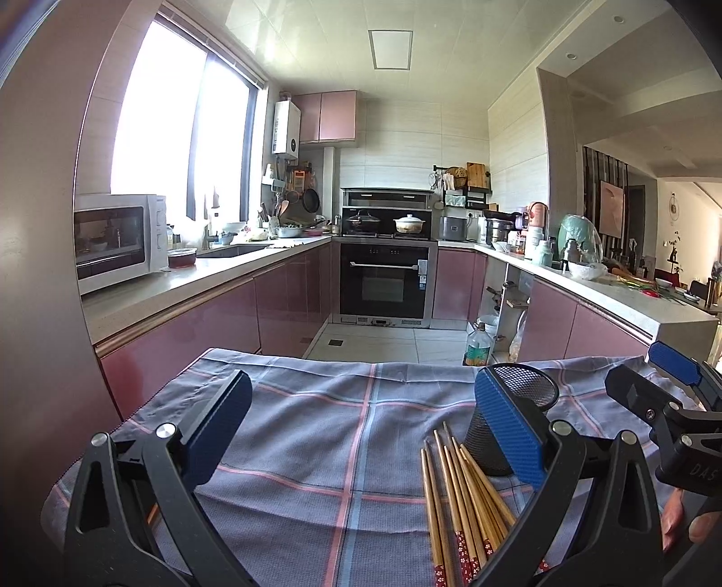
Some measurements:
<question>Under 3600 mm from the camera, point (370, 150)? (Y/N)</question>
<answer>Y.</answer>
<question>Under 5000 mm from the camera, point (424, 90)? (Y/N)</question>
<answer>Y.</answer>
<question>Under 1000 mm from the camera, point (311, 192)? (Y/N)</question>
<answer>N.</answer>
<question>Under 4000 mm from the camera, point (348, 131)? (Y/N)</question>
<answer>Y.</answer>
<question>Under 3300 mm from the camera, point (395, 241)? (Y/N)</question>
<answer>Y.</answer>
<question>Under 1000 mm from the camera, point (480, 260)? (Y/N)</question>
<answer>N.</answer>
